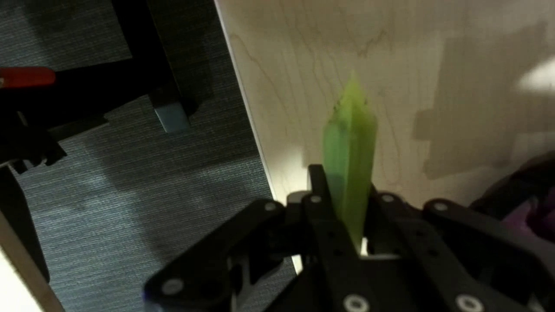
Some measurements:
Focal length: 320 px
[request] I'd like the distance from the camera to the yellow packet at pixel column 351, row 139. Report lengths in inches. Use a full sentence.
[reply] The distance between the lens and the yellow packet at pixel column 351, row 139 is 4.9 inches.
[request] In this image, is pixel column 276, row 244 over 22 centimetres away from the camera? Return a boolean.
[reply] false
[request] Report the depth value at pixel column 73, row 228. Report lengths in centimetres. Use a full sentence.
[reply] The distance between the lens and pixel column 73, row 228 is 115.4 centimetres.
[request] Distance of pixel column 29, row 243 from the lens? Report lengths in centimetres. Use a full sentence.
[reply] Seen from the camera, pixel column 29, row 243 lies at a depth of 29.4 centimetres.
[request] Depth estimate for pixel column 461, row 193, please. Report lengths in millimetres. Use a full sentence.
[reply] From where the picture was taken, pixel column 461, row 193 is about 249 millimetres away.
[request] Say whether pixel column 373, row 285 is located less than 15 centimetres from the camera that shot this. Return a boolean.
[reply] true
